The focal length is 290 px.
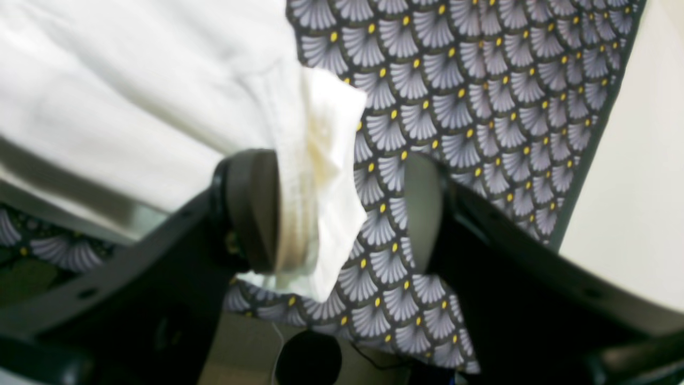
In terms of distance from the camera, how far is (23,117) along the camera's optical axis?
0.127 meters

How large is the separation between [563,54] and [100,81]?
0.324 metres

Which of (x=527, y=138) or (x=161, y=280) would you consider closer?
(x=161, y=280)

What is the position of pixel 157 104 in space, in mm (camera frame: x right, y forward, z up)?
(-85, 133, 41)

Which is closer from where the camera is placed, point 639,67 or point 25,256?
point 25,256

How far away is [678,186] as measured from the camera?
0.333 metres

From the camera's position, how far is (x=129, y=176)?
13.6 centimetres

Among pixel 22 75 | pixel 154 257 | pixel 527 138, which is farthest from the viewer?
pixel 527 138

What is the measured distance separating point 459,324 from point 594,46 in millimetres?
272

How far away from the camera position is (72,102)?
4.86 inches

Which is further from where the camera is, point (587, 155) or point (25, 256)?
point (587, 155)

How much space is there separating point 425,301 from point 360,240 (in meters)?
0.071

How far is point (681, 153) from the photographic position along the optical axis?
33.0cm

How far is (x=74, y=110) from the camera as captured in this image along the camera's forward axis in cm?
12.4

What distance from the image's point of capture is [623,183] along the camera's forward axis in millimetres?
293

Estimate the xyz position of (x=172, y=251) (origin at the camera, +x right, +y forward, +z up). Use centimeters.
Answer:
(-3.9, 6.7, -1.3)

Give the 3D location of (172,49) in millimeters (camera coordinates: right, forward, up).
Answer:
(-88, 150, 73)

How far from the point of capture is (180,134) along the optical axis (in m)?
0.138

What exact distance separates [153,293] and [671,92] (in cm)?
49.1

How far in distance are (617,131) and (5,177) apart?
0.450 m

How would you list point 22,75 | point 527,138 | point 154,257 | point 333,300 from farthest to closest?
point 527,138 > point 333,300 > point 22,75 > point 154,257

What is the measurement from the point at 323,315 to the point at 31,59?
0.197 metres

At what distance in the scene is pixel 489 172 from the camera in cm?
22.8
